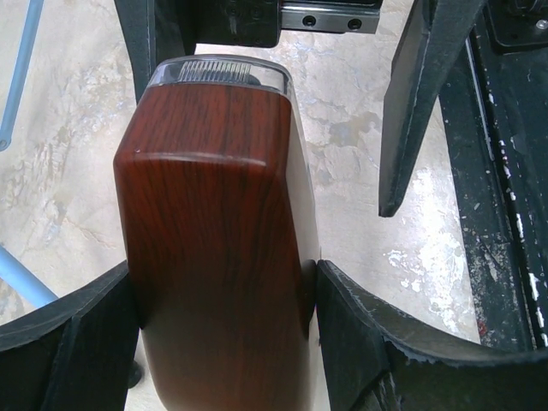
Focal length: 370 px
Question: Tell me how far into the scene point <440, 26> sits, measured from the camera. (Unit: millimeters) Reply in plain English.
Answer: Point <440, 26> sits 111mm from the camera.

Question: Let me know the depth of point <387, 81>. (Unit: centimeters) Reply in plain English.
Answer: The distance between the lens and point <387, 81> is 35cm.

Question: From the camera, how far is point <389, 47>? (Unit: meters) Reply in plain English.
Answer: Point <389, 47> appears at a camera distance of 0.36m.

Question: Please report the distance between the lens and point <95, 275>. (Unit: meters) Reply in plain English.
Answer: From the lens, point <95, 275> is about 0.31m away.

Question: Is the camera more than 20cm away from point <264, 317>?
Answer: No.

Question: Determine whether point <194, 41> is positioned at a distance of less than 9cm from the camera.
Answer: No.

